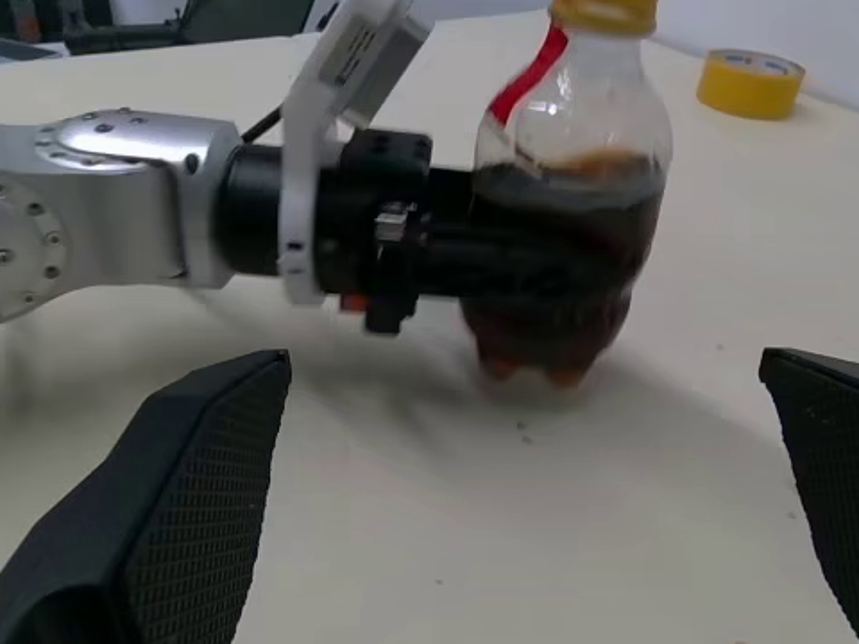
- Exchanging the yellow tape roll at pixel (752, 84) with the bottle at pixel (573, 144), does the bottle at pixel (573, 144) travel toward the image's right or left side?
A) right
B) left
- A
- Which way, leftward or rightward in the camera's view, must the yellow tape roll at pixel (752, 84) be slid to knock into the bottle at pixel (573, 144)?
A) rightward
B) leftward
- B
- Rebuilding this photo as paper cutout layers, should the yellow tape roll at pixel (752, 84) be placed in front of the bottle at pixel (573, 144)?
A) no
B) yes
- A
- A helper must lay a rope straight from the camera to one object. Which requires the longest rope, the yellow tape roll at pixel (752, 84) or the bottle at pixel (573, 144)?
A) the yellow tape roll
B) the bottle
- A
